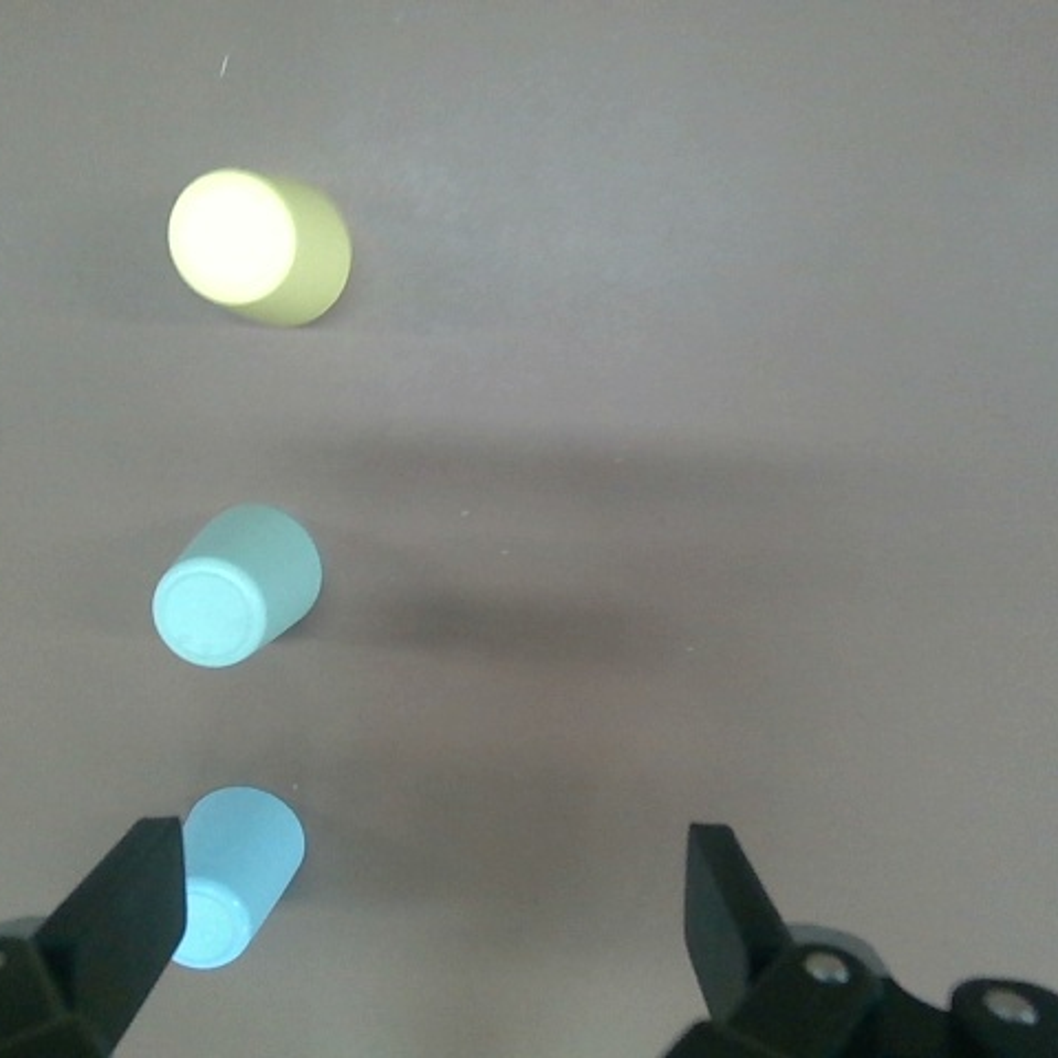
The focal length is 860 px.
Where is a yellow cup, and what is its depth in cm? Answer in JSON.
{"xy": [258, 243], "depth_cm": 36.8}
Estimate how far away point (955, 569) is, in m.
0.488
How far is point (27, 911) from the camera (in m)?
0.549
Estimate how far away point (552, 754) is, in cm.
51.8
